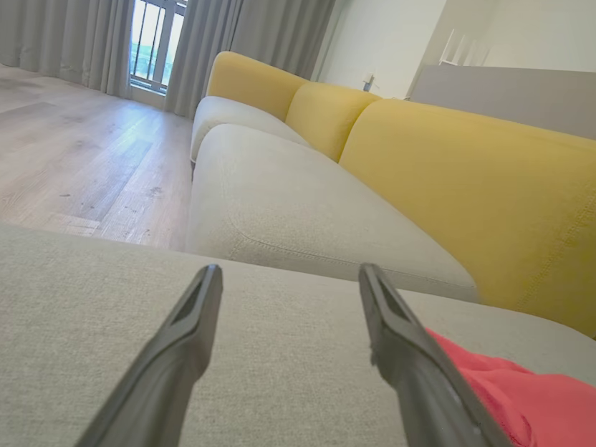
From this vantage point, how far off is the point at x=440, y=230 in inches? 36.6 in
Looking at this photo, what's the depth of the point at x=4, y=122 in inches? 63.0 in
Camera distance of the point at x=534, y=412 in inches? 8.4 in
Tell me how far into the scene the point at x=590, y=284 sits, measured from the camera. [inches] 27.3 in
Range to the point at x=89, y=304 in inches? 9.1 in
